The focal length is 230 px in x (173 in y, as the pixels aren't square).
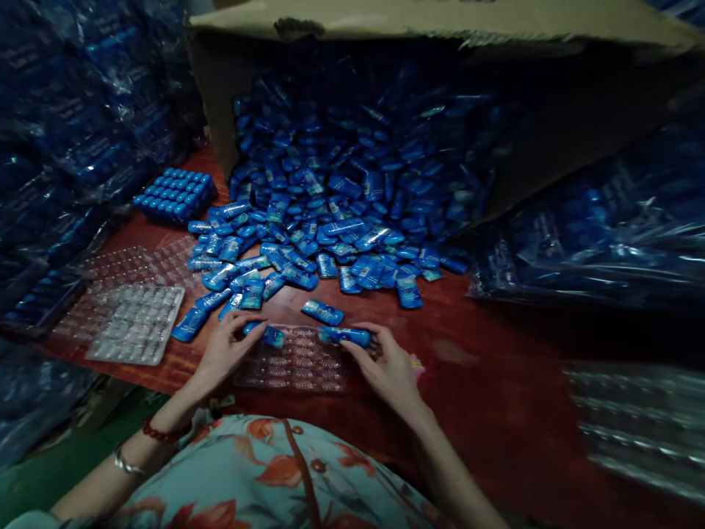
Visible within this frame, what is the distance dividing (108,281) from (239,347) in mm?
308

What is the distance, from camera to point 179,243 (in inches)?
15.62

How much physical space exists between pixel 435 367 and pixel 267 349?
0.894ft

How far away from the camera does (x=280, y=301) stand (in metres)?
0.416

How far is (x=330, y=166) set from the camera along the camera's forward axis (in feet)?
1.532

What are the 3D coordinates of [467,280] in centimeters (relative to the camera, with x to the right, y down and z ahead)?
(20.1, 4.0, 54.3)

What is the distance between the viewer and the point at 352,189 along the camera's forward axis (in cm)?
47.0

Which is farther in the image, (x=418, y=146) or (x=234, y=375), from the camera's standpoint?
(x=418, y=146)

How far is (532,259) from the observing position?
40.4cm

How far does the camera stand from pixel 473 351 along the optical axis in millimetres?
469

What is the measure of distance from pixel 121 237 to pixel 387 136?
596mm

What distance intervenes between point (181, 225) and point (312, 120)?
38.7 cm

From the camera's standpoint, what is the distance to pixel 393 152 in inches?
18.90

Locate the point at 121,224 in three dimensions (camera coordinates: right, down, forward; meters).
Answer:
(-0.502, -0.122, 0.379)

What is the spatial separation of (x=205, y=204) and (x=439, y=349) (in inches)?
23.41

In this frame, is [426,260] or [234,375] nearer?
[234,375]

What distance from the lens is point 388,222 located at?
19.95 inches

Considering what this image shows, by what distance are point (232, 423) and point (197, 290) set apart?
267 mm

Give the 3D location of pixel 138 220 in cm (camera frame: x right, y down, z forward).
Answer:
(-47.5, -13.6, 40.0)

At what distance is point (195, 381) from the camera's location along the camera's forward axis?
229mm

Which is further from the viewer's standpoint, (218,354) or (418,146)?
(418,146)
